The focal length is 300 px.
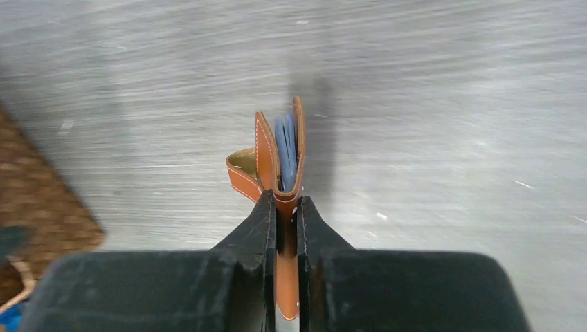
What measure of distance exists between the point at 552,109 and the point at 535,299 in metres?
0.14

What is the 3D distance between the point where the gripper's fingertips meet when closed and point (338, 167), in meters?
0.09

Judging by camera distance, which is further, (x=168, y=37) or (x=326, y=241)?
(x=168, y=37)

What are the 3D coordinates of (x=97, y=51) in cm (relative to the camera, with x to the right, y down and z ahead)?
(-16.8, -9.8, 25.1)

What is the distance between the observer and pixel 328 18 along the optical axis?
0.19 m

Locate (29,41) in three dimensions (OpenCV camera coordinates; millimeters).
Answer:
(-239, -113, 267)

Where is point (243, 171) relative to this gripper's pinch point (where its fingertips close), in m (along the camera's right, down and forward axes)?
(-0.029, -0.014, 0.037)

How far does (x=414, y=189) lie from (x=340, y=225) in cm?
6.5

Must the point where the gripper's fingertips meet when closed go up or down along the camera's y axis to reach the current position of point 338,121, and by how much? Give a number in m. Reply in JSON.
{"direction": "up", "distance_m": 0.050}

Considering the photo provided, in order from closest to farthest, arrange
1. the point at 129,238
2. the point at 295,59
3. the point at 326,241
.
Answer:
the point at 326,241, the point at 295,59, the point at 129,238

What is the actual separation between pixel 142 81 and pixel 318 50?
151 mm

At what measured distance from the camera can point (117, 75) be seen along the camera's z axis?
0.25 m

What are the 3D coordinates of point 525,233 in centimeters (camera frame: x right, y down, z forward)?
(16.1, 4.6, 20.7)

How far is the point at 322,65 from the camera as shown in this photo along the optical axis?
0.673 feet

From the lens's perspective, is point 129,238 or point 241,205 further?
point 129,238

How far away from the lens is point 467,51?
179 mm

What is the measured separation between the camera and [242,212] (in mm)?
268

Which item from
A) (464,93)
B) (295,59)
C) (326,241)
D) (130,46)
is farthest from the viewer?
(130,46)

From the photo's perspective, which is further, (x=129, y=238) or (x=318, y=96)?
(x=129, y=238)

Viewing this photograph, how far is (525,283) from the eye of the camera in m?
0.22

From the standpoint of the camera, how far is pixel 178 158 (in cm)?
26.6

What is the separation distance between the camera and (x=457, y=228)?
21.9 centimetres

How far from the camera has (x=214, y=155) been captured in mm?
255

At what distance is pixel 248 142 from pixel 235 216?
73 mm

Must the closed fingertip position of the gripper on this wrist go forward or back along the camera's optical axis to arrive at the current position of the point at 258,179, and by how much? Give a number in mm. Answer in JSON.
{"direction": "forward", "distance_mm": 32}

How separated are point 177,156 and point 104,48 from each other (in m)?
0.11

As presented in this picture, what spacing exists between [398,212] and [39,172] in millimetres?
348
